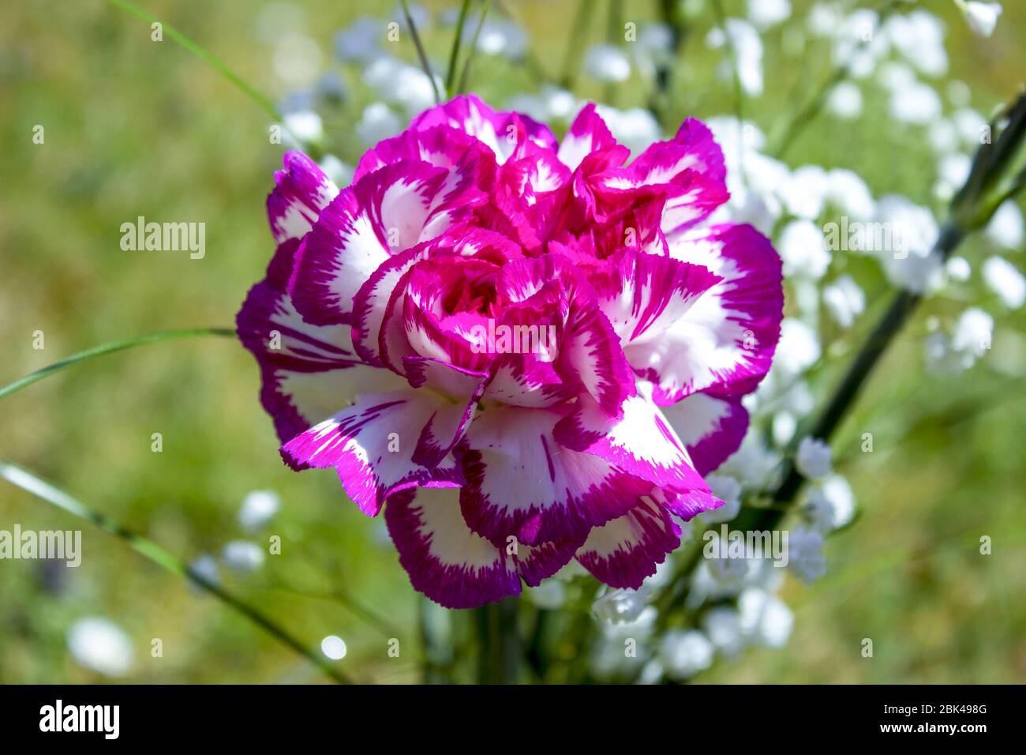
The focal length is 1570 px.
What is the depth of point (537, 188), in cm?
20.3
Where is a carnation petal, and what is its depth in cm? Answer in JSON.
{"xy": [536, 481], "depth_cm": 19.4}
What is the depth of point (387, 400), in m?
0.20
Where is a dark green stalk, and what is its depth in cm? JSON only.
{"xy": [498, 642], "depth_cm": 23.9}
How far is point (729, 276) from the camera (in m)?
0.20
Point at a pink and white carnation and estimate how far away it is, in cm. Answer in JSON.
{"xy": [516, 342], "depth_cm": 19.2}
